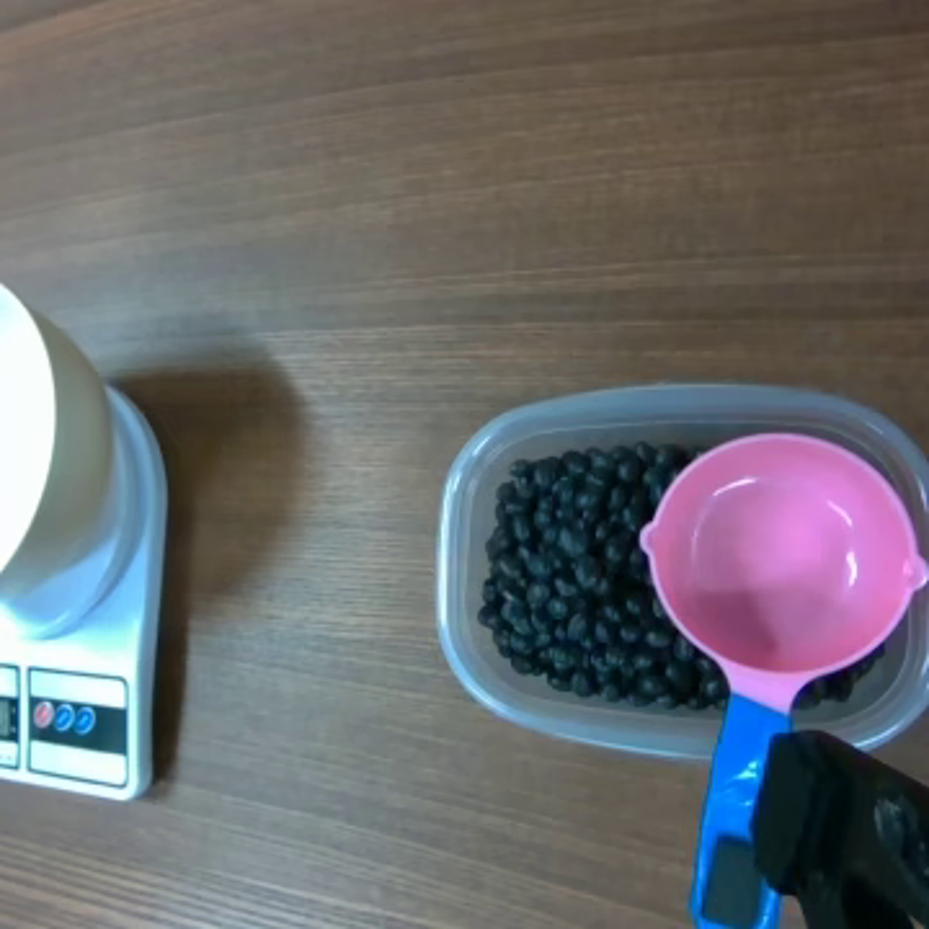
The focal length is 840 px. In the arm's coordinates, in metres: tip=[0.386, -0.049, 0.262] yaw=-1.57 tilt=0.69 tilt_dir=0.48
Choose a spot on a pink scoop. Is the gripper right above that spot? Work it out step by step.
Pink scoop: at (780, 556)
Going straight down, the gripper lands at: (603, 662)
Error right in the picture: about 0.059 m
Error up in the picture: about 0.036 m
Picture right, in the arm's axes = (cos(yaw), sin(yaw)) = (cos(-1.57), sin(-1.57)) = (0.001, -1.000)
Picture up, in the arm's axes = (-sin(yaw), cos(yaw)) = (1.000, 0.001)
Move = error right * picture right + error up * picture up = 0.059 * (0.001, -1.000) + 0.036 * (1.000, 0.001) = (0.036, -0.059) m
New position = tip + move = (0.386, -0.049) + (0.036, -0.059) = (0.422, -0.108) m
Distance to move = sqrt(0.036^2 + (-0.059)^2) = 0.069 m
Lined up (within 0.02 m)? 0.069 >= 0.02, so no
